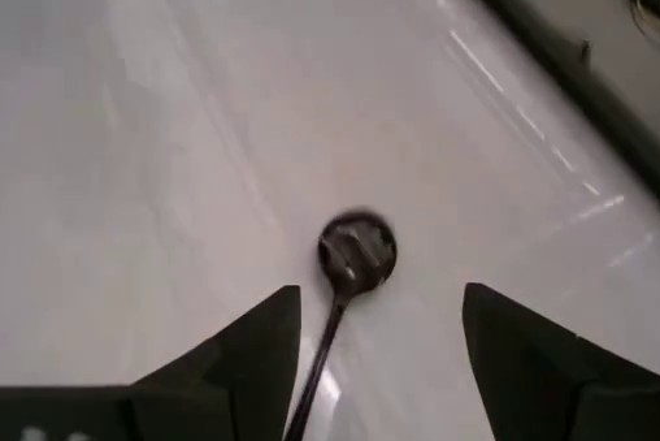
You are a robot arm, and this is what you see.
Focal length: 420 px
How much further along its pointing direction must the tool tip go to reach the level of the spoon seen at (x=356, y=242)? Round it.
It's 0.11 meters.

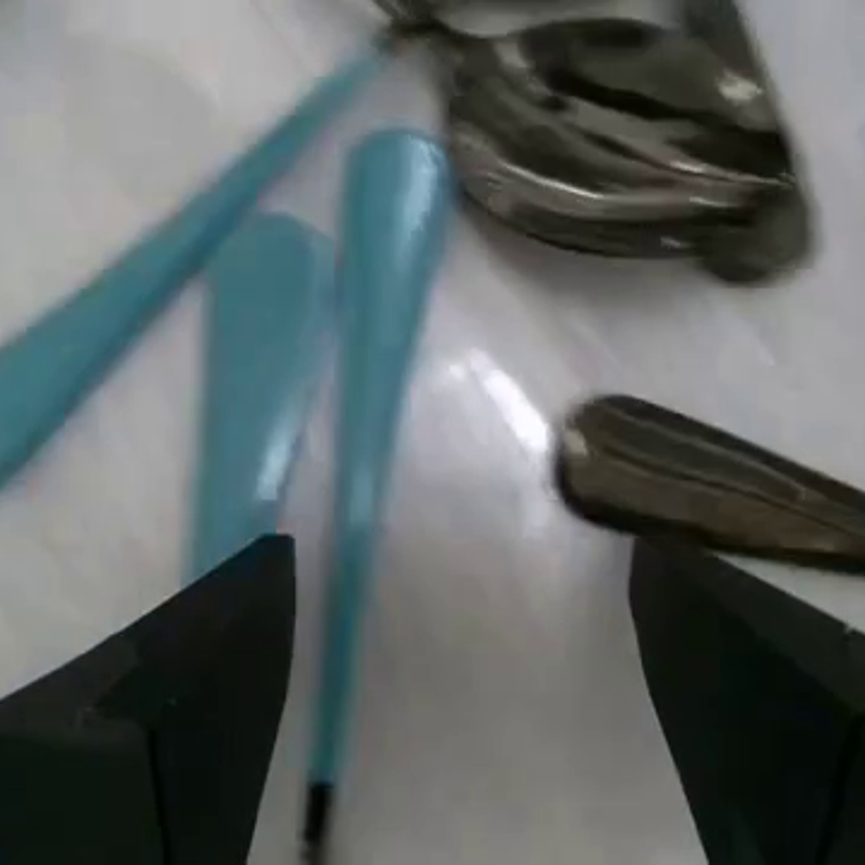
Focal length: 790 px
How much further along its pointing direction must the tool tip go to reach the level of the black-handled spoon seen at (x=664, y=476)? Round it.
It's 0.01 meters.

